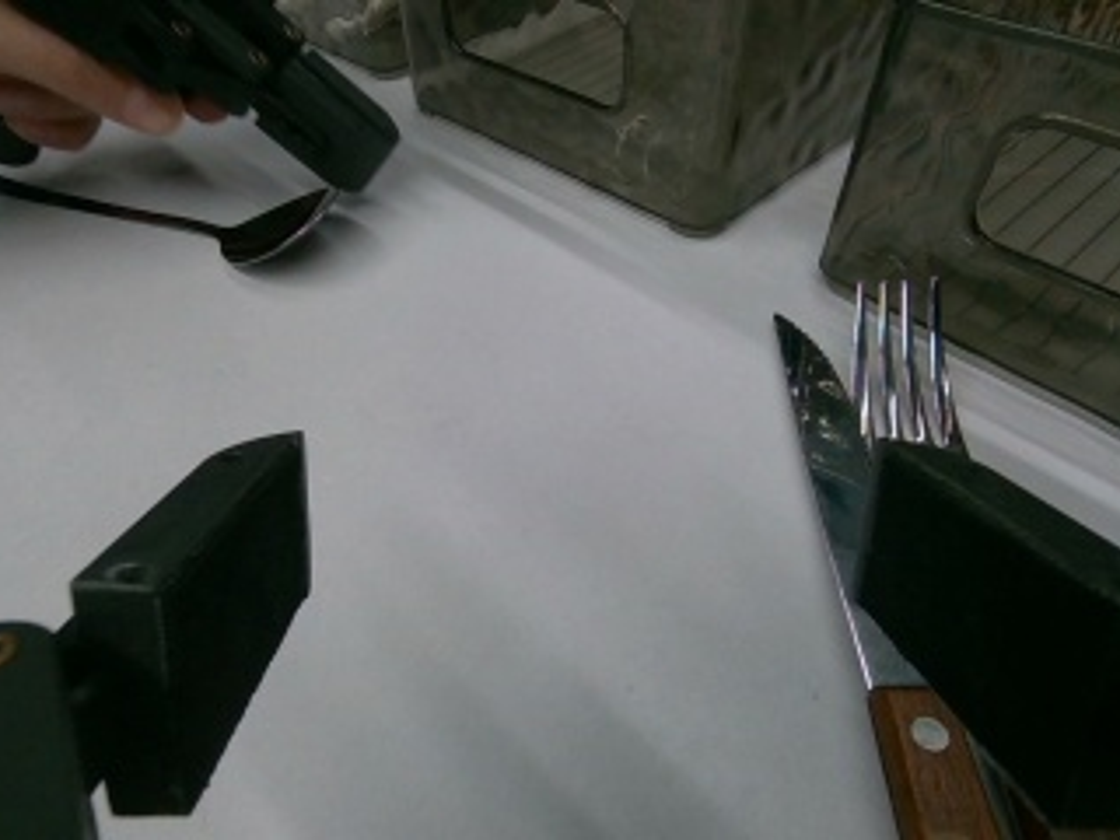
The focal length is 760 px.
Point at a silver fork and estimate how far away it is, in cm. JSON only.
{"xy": [908, 400], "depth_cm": 18.7}
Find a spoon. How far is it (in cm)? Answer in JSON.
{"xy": [278, 229], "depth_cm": 24.6}
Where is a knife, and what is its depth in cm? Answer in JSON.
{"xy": [932, 771], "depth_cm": 12.4}
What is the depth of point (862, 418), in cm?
18.4
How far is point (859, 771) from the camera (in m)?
0.132
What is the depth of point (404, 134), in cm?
30.0
